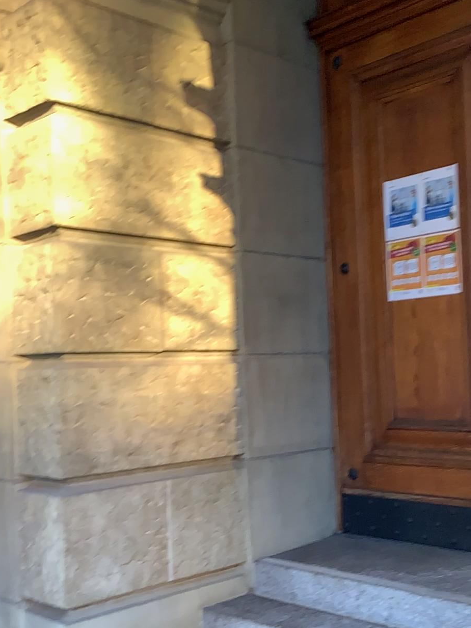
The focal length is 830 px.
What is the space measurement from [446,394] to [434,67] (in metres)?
1.57

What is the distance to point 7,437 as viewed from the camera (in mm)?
3571

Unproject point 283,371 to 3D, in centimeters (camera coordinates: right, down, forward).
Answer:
(24, 29, 418)

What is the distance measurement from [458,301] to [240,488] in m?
1.36

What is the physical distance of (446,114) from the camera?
3928mm

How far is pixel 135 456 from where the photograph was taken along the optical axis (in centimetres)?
358

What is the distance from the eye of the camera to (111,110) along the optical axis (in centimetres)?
364

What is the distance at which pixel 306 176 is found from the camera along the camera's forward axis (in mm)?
4414

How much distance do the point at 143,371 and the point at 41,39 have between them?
1.46m

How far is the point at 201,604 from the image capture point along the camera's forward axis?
3.73 m

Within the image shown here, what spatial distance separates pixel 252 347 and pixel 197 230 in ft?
2.06

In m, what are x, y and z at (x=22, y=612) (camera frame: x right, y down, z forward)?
(-0.90, 1.26, 3.48)

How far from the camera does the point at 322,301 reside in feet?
14.5

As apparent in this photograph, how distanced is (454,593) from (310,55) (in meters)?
2.85

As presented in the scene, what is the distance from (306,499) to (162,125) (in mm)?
1992

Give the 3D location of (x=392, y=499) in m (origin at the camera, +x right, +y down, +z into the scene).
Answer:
(0.79, 0.93, 4.09)

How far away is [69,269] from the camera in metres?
3.41

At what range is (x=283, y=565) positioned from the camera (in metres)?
3.84
